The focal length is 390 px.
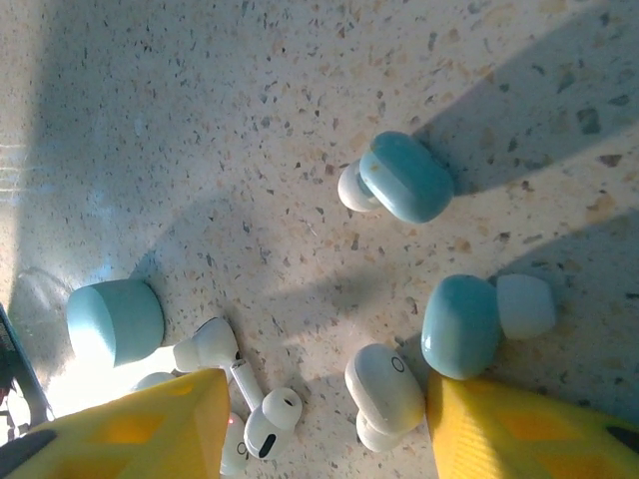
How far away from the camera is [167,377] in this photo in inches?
6.54

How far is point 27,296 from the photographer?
0.337 meters

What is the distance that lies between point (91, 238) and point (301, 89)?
0.575 feet

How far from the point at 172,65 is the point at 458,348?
0.465 ft

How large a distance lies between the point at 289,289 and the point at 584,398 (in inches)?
3.11

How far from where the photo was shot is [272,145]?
0.119 meters

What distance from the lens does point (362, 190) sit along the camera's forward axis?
0.288ft

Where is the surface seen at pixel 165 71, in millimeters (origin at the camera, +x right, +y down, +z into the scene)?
(-61, -67, 152)

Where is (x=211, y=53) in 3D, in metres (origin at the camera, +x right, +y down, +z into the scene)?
(-0.037, -0.065, 0.132)

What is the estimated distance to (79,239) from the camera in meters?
0.237

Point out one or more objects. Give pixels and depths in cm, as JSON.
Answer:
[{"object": "white stemless bud", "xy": [384, 394], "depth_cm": 9.0}, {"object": "white stemmed earbud", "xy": [262, 413], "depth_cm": 12.3}]

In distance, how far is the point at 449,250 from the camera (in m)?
0.087

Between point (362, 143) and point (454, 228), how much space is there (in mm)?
31

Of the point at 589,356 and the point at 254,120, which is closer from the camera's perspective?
the point at 589,356

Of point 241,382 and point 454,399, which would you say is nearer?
point 454,399

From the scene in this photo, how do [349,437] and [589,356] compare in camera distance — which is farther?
[349,437]

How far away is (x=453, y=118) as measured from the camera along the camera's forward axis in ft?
0.272

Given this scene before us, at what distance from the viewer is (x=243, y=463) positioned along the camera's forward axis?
0.459 feet
